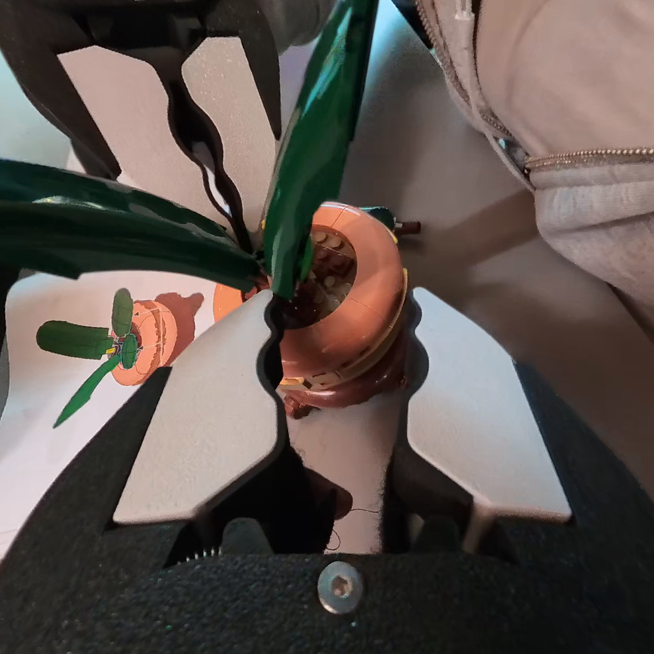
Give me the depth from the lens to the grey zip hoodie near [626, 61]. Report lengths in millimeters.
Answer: Approximately 128 mm
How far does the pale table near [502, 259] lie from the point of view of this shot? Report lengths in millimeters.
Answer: Approximately 205 mm
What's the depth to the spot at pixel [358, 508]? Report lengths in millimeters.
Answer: Approximately 175 mm
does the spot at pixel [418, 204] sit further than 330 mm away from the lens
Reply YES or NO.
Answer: NO
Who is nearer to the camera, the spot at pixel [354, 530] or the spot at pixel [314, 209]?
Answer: The spot at pixel [314, 209]
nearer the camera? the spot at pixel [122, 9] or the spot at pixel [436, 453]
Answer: The spot at pixel [436, 453]
